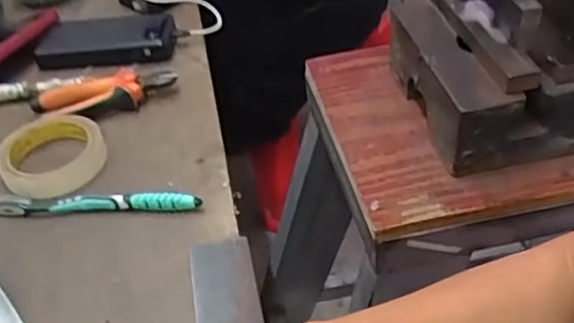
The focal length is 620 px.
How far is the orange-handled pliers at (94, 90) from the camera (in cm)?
65.4
